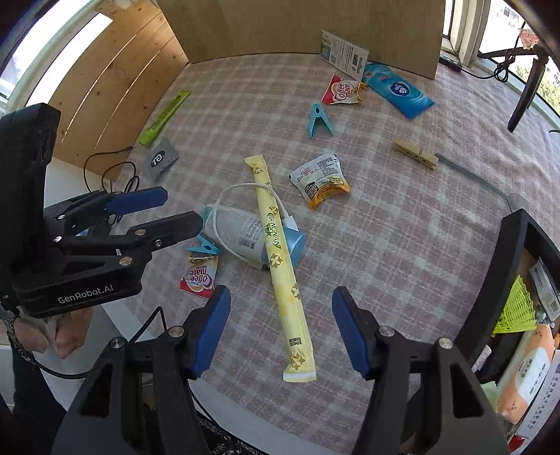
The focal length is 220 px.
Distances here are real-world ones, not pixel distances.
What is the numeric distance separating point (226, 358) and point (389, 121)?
363 millimetres

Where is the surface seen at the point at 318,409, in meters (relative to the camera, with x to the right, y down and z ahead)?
(0.045, 0.208, 0.189)

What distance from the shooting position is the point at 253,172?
266 millimetres

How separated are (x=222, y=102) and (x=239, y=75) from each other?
2.83 inches

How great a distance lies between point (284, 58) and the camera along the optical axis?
29.4cm

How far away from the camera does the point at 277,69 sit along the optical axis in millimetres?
292

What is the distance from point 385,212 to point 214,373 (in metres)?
0.291

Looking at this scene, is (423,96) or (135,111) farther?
(135,111)

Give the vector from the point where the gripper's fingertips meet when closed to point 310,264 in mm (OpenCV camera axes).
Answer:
(31, -3, 95)

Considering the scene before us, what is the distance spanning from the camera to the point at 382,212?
210mm

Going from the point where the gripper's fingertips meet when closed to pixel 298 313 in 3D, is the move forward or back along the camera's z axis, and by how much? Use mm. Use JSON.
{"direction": "forward", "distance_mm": 23}

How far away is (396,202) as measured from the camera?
0.678 ft

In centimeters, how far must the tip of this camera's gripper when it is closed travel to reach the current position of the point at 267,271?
10.9

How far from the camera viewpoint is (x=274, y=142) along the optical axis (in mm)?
264

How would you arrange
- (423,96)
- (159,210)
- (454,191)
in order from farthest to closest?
(159,210)
(423,96)
(454,191)

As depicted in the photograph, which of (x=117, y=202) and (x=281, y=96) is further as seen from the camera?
(x=281, y=96)

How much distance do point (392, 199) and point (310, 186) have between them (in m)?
0.091

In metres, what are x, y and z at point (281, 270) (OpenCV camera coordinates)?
(0.001, 0.030, 0.172)

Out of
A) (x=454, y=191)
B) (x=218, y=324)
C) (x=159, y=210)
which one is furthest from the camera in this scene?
(x=159, y=210)

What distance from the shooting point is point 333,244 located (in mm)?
221

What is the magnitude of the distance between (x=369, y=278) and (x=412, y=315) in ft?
0.213

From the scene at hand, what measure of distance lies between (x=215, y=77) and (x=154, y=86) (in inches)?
6.99

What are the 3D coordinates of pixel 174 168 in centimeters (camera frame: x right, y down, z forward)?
(-17.5, -10.6, 31.5)

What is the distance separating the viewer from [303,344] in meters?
0.138

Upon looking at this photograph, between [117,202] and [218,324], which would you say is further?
[117,202]

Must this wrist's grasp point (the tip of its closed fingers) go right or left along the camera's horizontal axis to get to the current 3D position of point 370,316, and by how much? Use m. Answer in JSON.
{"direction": "right", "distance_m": 0.038}

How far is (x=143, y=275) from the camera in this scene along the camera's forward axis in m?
0.300
